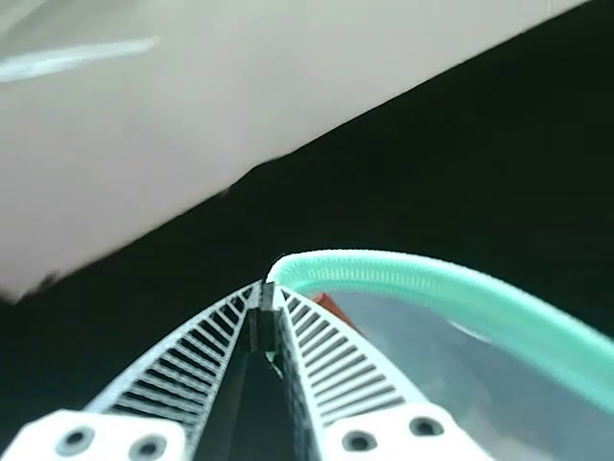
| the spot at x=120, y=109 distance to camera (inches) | 18.5 |
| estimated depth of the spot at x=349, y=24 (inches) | 17.4 |
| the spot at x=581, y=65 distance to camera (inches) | 13.1 |
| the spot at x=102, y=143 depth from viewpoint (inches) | 19.4 |
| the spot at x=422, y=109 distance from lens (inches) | 14.7 |
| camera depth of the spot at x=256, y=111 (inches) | 17.7 |
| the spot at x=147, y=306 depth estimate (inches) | 16.1 |
